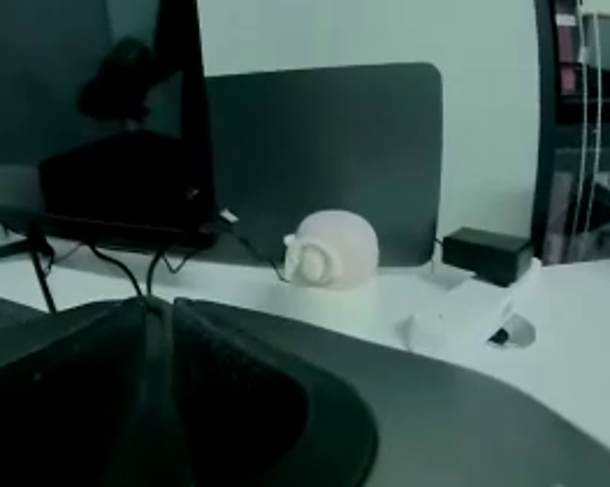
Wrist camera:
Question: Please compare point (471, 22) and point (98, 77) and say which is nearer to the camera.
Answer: The closer one is point (98, 77).

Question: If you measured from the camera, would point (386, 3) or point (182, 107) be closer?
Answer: point (182, 107)

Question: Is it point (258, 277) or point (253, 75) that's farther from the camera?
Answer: My answer is point (258, 277).

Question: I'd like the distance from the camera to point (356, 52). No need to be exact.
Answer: About 54 cm from the camera.

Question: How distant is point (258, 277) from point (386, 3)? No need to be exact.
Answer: 47 cm or so.

